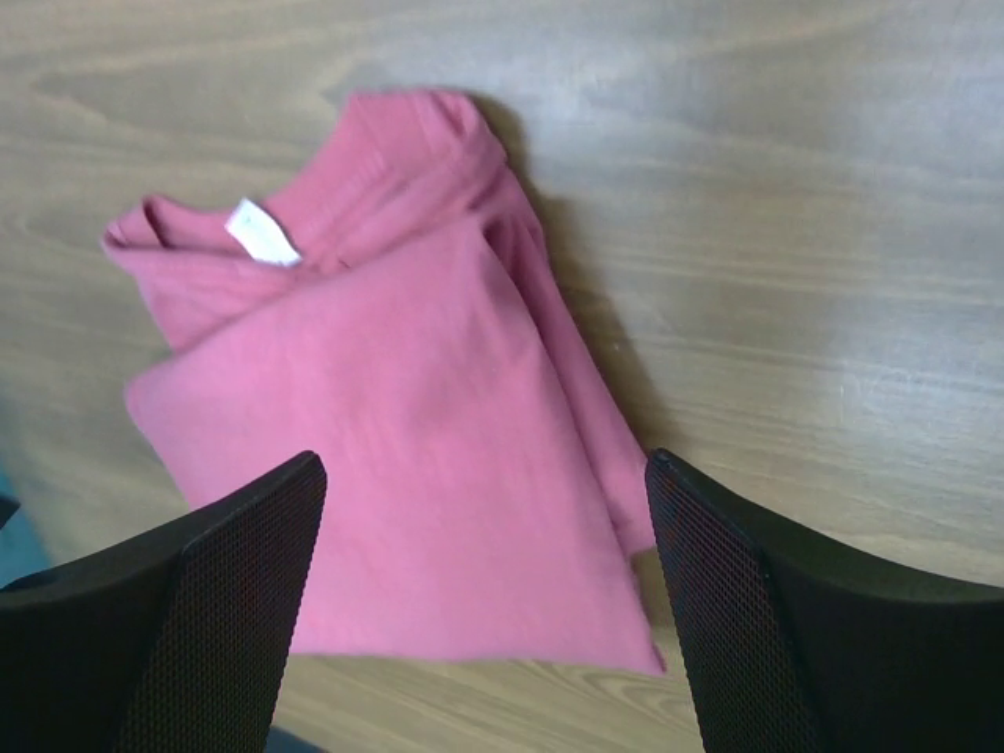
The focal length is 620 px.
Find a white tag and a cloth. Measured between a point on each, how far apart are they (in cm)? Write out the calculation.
White tag: pixel (256, 231), depth ≈ 28.8 cm
Cloth: pixel (416, 353), depth ≈ 24.0 cm
Offset across the image ≈ 10.2 cm
Depth offset = 28.8 - 24.0 = 4.8 cm
Straight-line distance = √(offset across the image² + depth offset²) = √(10.2² + 4.8²) = 11.3 cm
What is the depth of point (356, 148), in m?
0.251
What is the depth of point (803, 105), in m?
0.188
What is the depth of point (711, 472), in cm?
25.0
